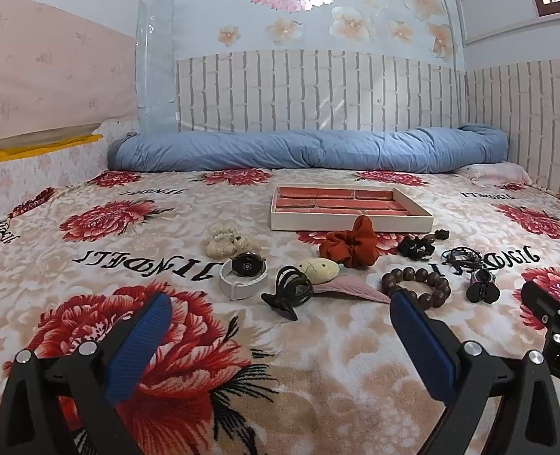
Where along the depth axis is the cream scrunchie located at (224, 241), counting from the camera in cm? 41.4 cm
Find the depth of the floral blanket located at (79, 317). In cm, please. 22.8 cm
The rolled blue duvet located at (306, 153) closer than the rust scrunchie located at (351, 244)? no
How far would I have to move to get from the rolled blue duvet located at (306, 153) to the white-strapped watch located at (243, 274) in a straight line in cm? 79.8 cm
